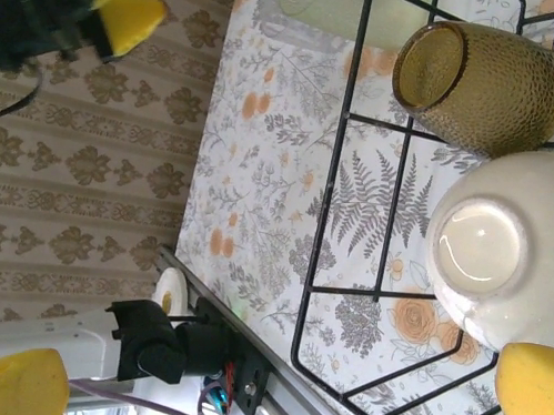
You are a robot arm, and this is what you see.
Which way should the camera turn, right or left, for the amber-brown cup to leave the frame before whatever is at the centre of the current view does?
Left
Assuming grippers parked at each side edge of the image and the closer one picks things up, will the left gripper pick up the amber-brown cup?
No
